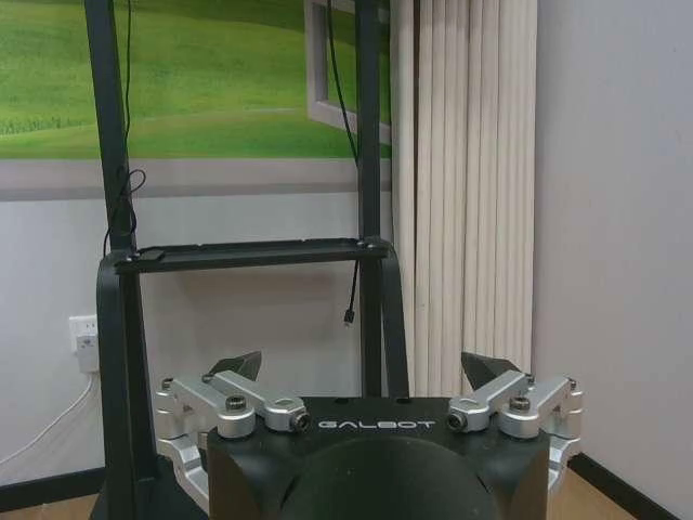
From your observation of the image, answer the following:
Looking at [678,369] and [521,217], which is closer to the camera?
[678,369]

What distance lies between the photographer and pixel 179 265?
705mm

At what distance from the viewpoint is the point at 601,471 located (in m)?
0.959

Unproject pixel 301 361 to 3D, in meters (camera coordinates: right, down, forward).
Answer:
(-0.103, 0.255, 1.102)

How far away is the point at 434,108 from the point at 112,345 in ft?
2.676

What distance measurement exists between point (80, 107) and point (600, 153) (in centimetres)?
110.8

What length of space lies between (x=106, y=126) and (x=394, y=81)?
62.3 centimetres

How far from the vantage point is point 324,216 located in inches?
41.67

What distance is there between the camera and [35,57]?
0.842 meters

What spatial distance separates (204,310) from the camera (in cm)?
101.2

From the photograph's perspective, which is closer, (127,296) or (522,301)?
(127,296)

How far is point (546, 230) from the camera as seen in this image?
1.068 m

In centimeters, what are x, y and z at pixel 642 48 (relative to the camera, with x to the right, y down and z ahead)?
(58.2, -41.5, 81.1)

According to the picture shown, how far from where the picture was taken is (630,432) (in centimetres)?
89.3

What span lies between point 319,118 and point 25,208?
66.6 centimetres

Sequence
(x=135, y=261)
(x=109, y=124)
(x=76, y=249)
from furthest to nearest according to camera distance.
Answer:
1. (x=76, y=249)
2. (x=109, y=124)
3. (x=135, y=261)

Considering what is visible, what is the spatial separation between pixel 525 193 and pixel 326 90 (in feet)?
1.809

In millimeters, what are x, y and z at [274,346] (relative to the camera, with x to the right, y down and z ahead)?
(-169, 210, 1075)

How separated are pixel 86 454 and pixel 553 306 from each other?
3.893 feet

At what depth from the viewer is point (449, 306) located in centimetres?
103.2

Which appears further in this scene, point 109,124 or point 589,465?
point 589,465

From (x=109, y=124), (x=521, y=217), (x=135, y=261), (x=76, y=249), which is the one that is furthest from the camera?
(x=521, y=217)

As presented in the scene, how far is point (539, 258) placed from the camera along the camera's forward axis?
43.11 inches
